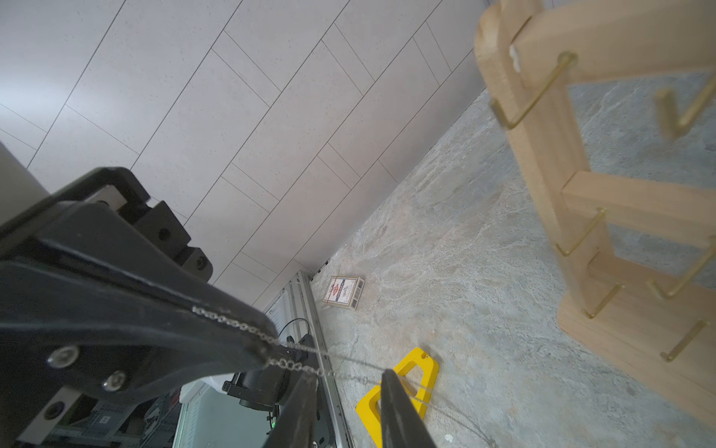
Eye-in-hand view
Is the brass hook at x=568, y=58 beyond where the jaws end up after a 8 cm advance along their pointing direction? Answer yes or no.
no
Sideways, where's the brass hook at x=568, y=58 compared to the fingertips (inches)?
right by 3.1 in
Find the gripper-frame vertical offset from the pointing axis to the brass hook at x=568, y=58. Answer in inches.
up by 4.0 in
